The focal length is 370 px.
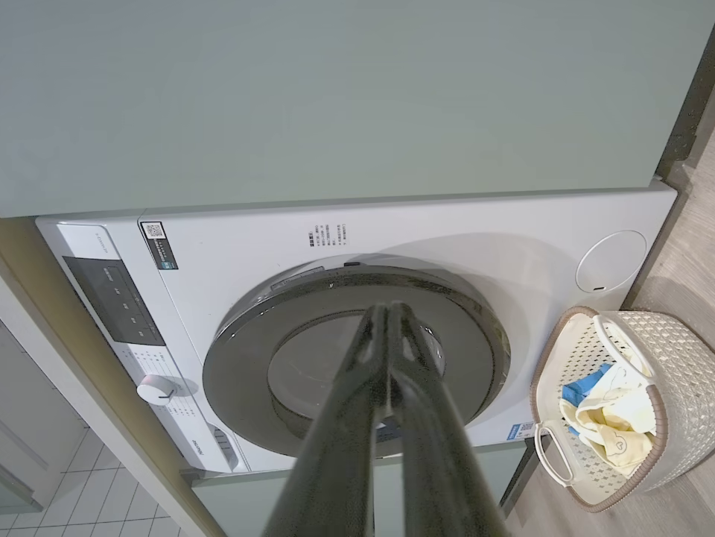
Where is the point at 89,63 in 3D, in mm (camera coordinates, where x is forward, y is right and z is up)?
(333, -237, 181)

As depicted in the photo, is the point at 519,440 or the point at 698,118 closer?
the point at 698,118

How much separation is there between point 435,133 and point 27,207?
0.440 m

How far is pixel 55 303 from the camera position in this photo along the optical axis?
0.532 m

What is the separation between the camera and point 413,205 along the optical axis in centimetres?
43.3

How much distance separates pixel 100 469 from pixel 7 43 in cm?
211.9

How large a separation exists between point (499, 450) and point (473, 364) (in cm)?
38.8

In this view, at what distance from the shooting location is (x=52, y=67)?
0.332m

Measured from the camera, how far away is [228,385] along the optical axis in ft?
1.861

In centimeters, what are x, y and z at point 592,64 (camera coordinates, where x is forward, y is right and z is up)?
(35.3, 24.5, 21.4)

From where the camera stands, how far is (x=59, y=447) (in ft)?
6.125

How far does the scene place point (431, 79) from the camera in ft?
1.169

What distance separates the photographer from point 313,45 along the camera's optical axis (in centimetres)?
33.6

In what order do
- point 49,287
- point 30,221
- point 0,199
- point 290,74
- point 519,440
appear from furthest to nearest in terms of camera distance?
point 519,440 → point 49,287 → point 30,221 → point 0,199 → point 290,74

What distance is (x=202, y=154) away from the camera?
15.20 inches

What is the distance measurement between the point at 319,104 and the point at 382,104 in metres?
0.062

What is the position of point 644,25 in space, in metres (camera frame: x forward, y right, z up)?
(0.334, 0.292, 0.249)

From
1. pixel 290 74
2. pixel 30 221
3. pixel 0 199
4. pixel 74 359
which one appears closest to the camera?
pixel 290 74

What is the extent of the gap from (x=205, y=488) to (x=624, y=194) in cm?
99.4

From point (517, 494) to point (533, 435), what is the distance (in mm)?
487

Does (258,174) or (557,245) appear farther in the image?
(557,245)

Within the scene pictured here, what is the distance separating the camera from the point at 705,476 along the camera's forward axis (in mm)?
441

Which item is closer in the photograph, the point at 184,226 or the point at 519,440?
the point at 184,226
